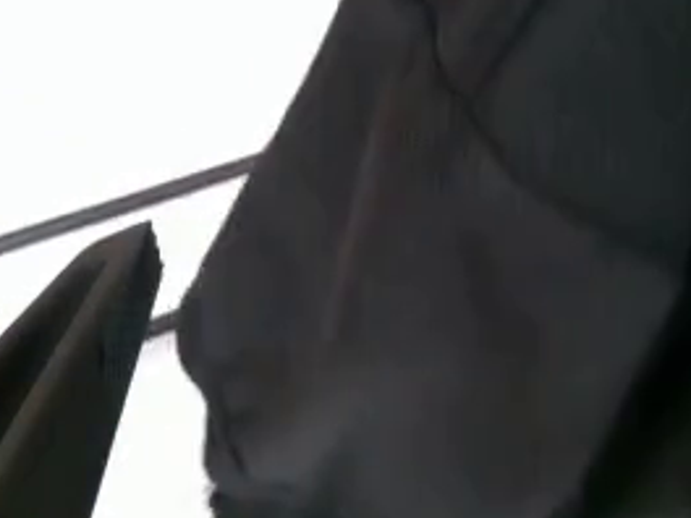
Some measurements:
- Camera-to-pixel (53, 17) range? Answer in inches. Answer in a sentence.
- I'd estimate 39.3 in.
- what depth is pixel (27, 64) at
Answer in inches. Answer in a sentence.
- It's 38.0 in away.
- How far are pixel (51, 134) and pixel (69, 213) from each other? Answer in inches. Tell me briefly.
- approx 3.9 in
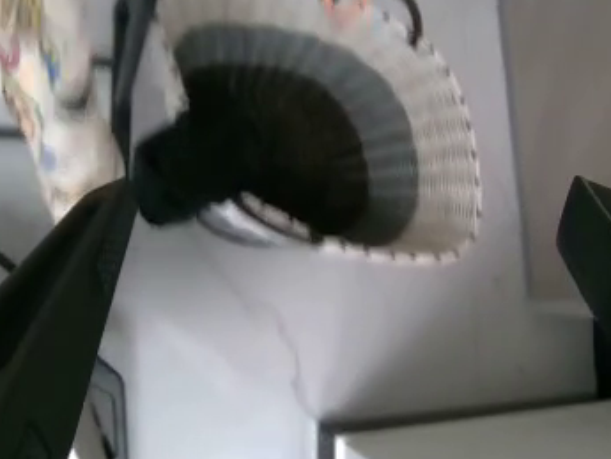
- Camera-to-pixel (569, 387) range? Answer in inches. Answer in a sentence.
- I'd estimate 56.0 in.
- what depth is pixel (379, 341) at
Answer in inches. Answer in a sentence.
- It's 48.7 in away.
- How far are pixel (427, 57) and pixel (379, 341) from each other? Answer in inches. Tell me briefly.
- approx 25.8 in
